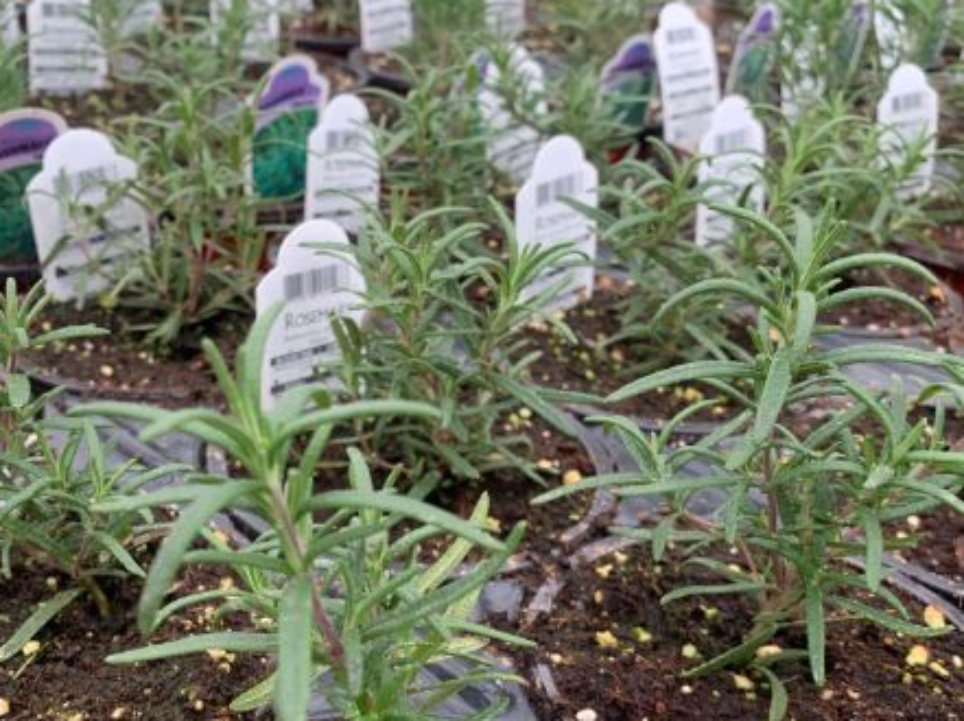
(1) How far from the camera would you say the white plastic plant tag seen at x=307, y=306 is?
Solution: 709mm
